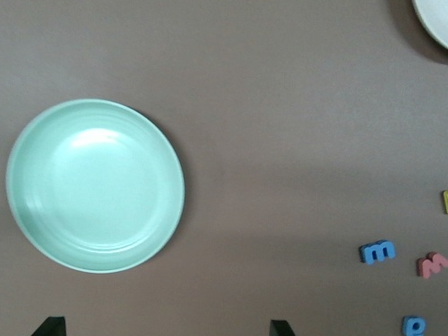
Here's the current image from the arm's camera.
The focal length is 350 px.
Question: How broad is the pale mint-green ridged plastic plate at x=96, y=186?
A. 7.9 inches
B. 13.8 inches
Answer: A. 7.9 inches

